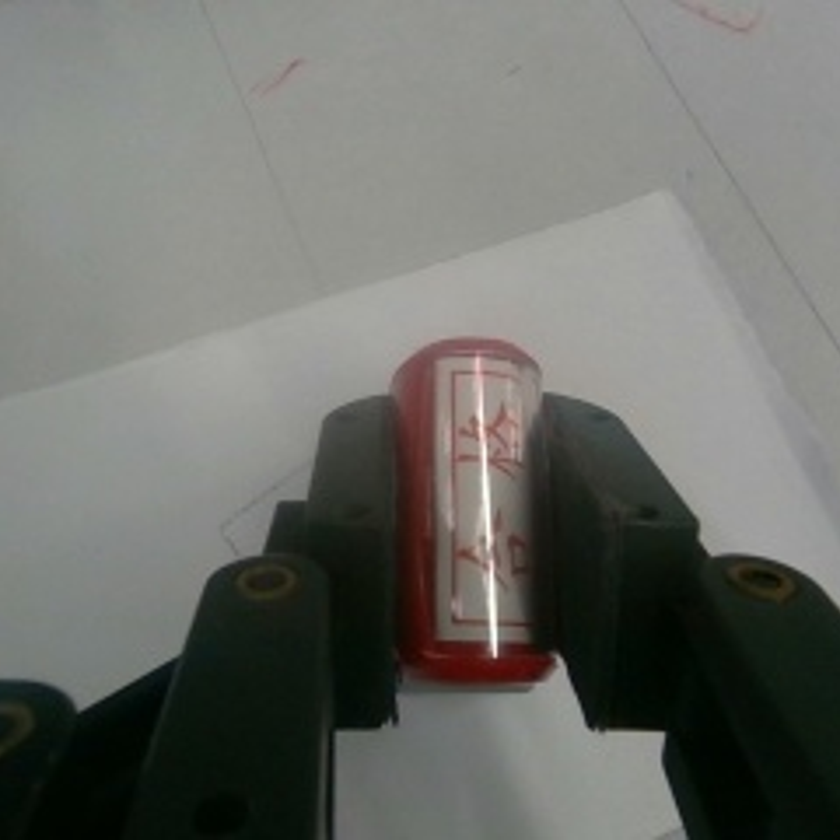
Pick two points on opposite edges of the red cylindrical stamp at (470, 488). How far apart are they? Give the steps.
Physical size ≈ 4.2 cm
Edge pixels: (467, 340), (476, 680)
Size in pixels = √((476 − 467)² + (680 − 340)²) = 340 px
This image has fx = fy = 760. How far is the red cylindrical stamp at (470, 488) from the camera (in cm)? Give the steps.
Distance = focal length × physical size / size in pixels = 760 × 4.2 / 340 = 9.4 cm
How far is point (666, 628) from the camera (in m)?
0.075
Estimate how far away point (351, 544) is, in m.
0.076
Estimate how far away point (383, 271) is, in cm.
15.0
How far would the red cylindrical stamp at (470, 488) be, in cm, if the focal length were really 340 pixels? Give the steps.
Distance = focal length × physical size / size in pixels = 340 × 4.2 / 340 = 4.2 cm
